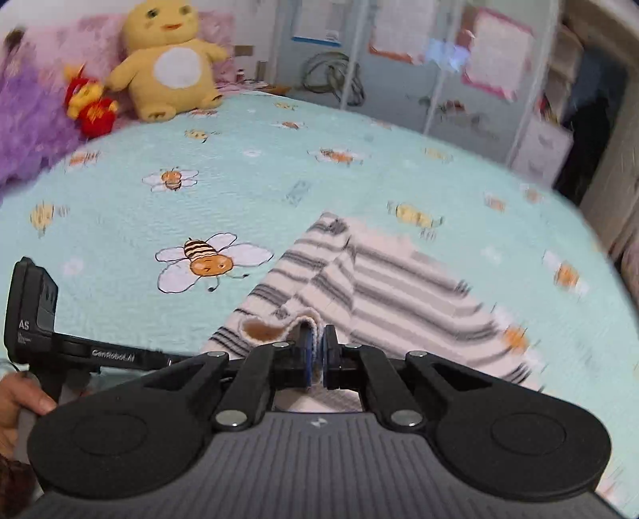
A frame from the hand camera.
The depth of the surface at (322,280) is 41.2 cm.
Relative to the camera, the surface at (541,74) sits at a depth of 134.2 cm.
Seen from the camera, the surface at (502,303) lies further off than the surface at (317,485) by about 43.9 cm.
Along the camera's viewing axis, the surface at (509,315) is 45.8 cm out.
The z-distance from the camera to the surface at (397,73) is 182.5 cm.
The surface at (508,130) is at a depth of 170.3 cm.
